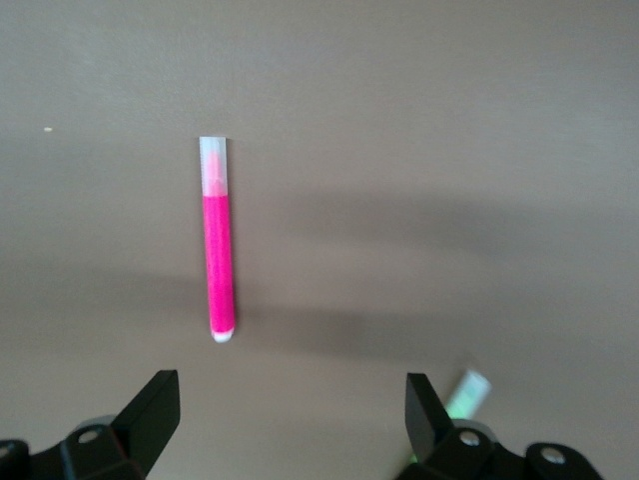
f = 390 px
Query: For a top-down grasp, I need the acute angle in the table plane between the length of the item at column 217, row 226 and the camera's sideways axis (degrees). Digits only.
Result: 90
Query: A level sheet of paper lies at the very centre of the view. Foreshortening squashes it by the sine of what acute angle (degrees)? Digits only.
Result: 76
